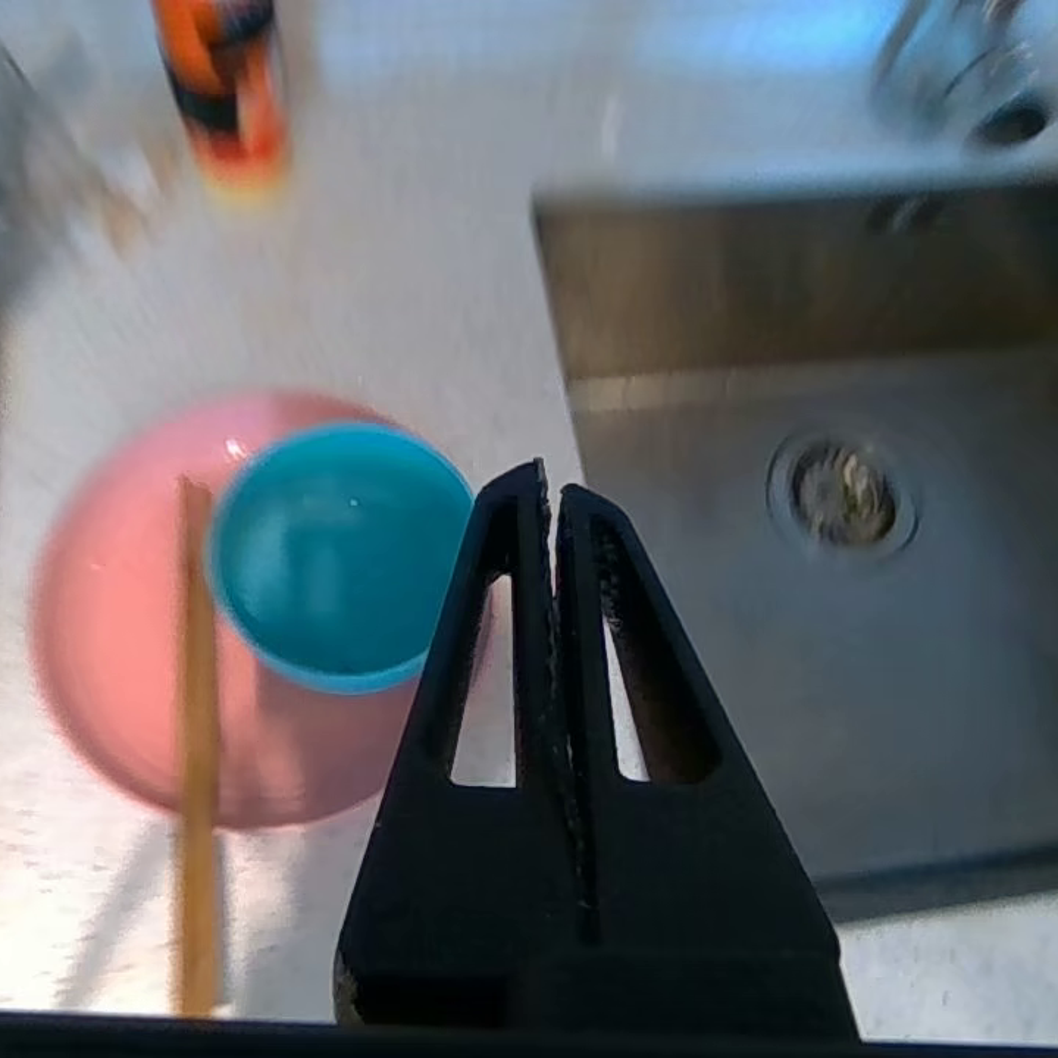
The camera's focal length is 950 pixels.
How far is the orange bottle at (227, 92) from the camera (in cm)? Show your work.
True size ≈ 5.2 cm
Opposite edges: (174, 98), (281, 86)
Size in the image = √((281 - 174)² + (98 - 86)²) = 108 px
Depth = focal length × true size / size in the image = 950 × 5.2 / 108 = 45.7 cm
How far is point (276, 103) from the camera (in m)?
0.477
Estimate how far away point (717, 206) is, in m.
0.578
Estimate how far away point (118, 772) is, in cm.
38.4
